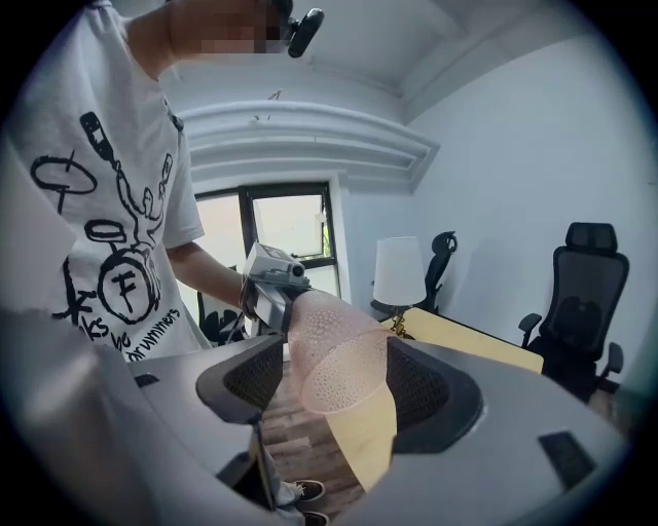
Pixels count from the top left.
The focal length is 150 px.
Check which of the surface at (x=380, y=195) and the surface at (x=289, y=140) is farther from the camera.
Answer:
the surface at (x=380, y=195)
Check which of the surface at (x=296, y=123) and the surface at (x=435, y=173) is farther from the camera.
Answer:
the surface at (x=435, y=173)
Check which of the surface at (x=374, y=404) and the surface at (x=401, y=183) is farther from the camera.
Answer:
the surface at (x=401, y=183)
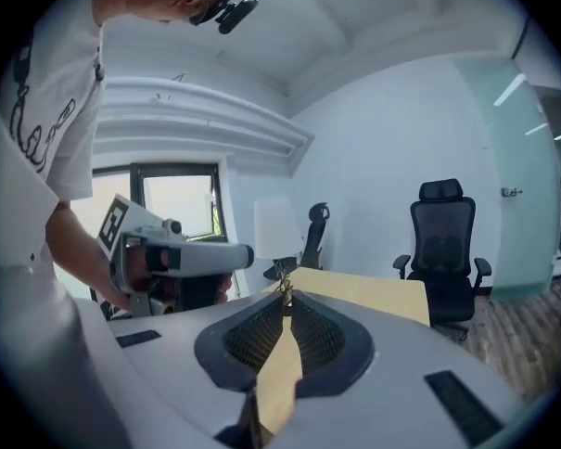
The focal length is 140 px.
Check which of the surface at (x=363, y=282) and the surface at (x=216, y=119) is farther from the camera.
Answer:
the surface at (x=216, y=119)
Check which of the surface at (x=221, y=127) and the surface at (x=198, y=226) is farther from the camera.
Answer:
the surface at (x=198, y=226)
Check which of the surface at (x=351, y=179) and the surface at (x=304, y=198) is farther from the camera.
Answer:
the surface at (x=304, y=198)
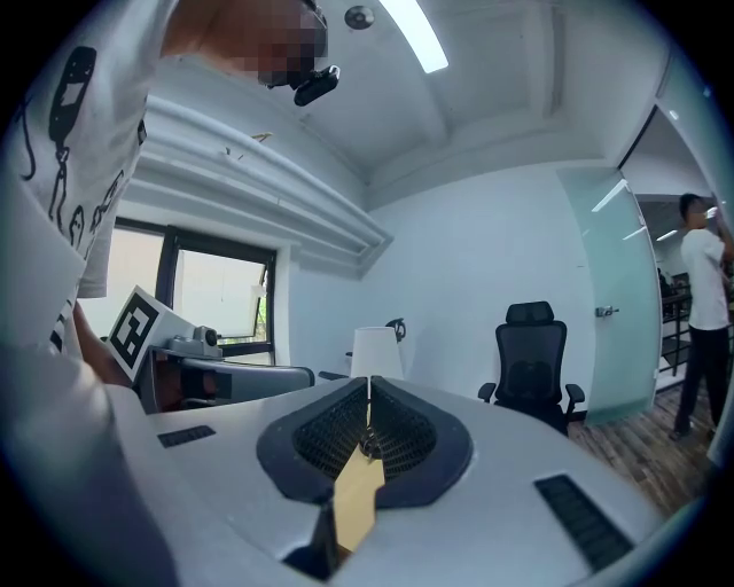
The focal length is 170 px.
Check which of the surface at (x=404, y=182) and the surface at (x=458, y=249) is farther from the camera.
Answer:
the surface at (x=404, y=182)
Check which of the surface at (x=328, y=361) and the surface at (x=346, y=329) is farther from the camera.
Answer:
the surface at (x=346, y=329)
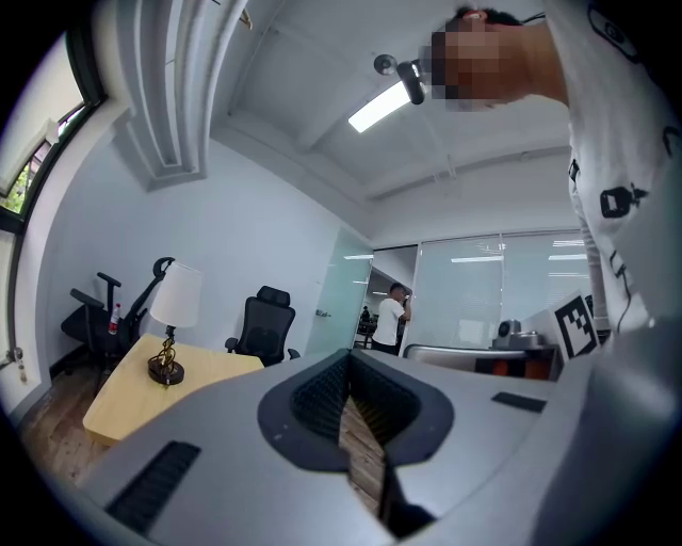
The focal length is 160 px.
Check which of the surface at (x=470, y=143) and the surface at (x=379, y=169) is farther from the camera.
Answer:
the surface at (x=379, y=169)
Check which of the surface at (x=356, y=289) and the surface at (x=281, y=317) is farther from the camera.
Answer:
the surface at (x=356, y=289)
